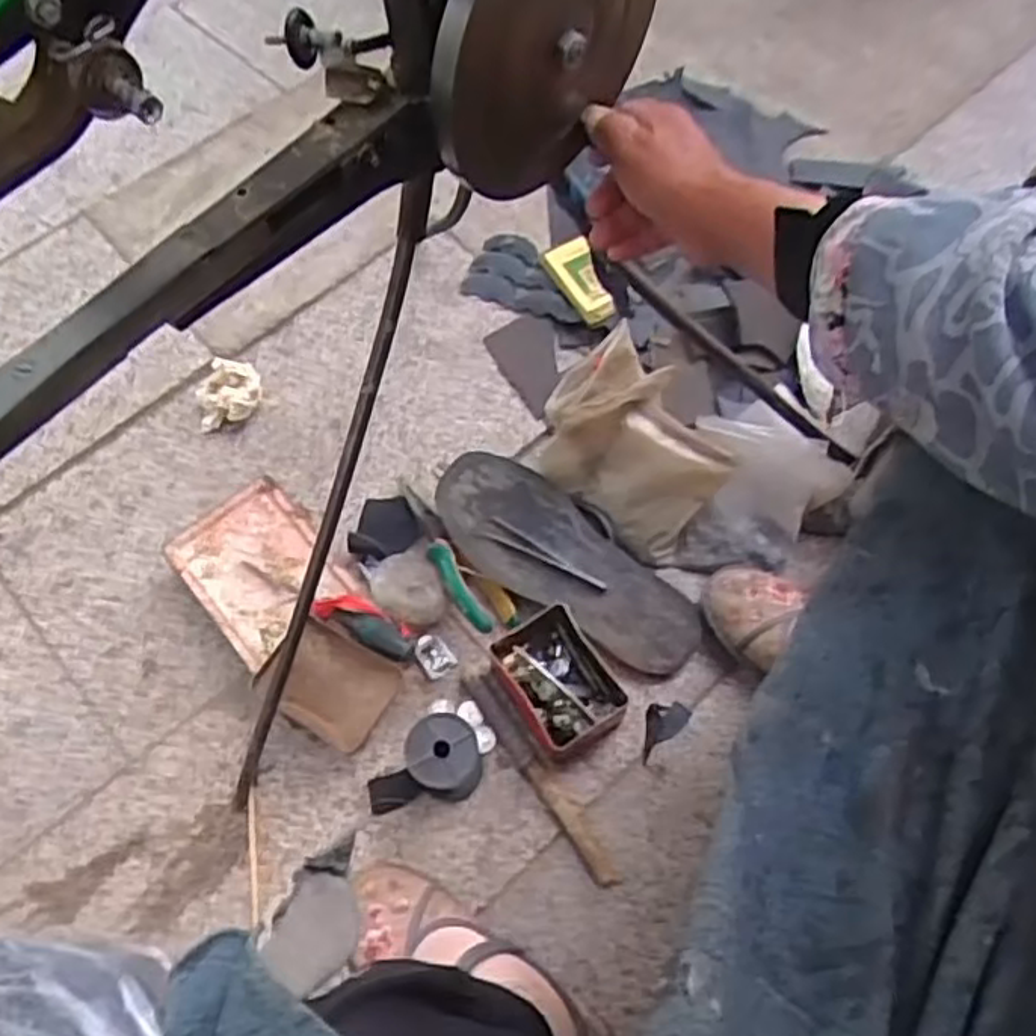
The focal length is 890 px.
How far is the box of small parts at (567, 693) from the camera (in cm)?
79.1
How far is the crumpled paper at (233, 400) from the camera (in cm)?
91.4
